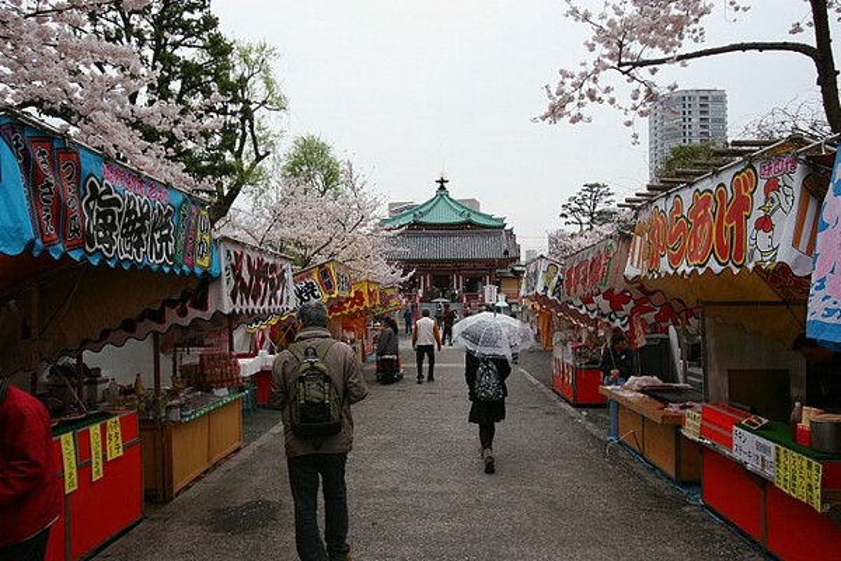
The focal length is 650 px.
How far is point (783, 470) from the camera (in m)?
4.55
